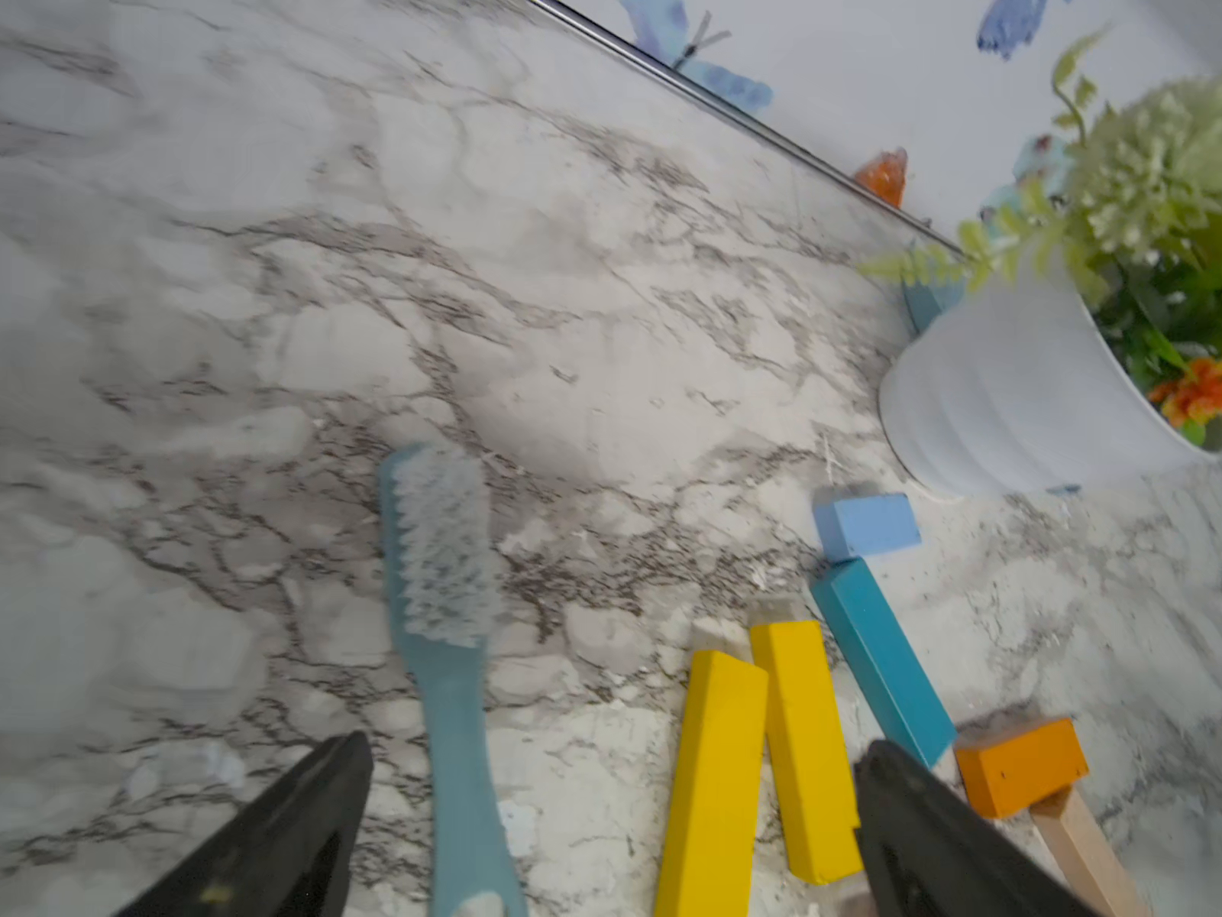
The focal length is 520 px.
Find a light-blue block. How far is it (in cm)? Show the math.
Location: (880, 657)
Edge pixels: (857, 680), (913, 650)
Size in pixels = sqrt((913 - 857)^2 + (680 - 650)^2) = 64 px
True size ≈ 3.2 cm
Distance from the camera = focal length * true size / size in pixels = 520 * 3.2 / 64 = 26.0 cm
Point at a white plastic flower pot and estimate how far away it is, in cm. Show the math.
Location: (1013, 406)
Edge pixels: (947, 494), (1114, 356)
Size in pixels = sqrt((1114 - 947)^2 + (494 - 356)^2) = 217 px
True size ≈ 10.7 cm
Distance from the camera = focal length * true size / size in pixels = 520 * 10.7 / 217 = 25.6 cm
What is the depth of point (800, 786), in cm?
21.0
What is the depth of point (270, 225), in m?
0.205
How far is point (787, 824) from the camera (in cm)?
21.4
